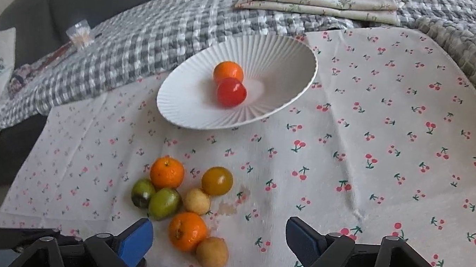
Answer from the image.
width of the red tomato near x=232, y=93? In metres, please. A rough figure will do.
~0.04 m.
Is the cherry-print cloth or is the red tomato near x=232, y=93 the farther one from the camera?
The red tomato.
